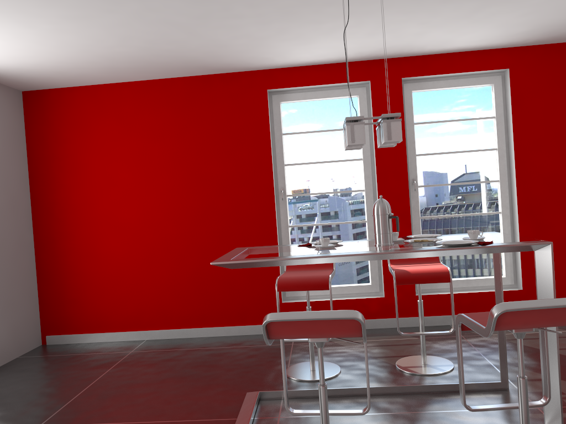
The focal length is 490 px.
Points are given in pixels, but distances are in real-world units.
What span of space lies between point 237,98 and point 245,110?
14 centimetres

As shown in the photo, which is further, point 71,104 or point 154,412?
point 71,104

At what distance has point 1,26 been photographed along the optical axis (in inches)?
130

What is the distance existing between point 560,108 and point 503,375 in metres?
2.78

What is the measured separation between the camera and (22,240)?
483 cm

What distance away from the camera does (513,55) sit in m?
4.62

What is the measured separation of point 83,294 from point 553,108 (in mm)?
4931

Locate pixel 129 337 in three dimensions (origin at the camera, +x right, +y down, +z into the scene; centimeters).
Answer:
(-155, 126, 494)

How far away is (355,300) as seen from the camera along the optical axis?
4786 mm

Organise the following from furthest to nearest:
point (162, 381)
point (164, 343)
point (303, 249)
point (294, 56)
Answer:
1. point (164, 343)
2. point (294, 56)
3. point (162, 381)
4. point (303, 249)

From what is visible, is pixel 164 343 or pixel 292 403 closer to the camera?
pixel 292 403

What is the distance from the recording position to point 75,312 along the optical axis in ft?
16.4

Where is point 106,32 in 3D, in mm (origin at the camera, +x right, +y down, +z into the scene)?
(-1271, -1299, 3538)

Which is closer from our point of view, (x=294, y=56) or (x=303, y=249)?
(x=303, y=249)

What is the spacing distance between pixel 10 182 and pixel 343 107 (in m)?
3.31

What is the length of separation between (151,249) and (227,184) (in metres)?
1.01

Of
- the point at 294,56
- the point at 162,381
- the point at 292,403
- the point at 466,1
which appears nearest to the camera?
the point at 292,403

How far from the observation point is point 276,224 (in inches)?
190

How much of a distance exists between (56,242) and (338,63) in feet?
11.0

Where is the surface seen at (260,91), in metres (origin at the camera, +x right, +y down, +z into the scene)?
(-0.22, -1.18, 4.81)

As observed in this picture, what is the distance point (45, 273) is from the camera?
501 cm

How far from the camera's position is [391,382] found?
3369 millimetres

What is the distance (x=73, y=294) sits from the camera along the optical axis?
16.4 ft
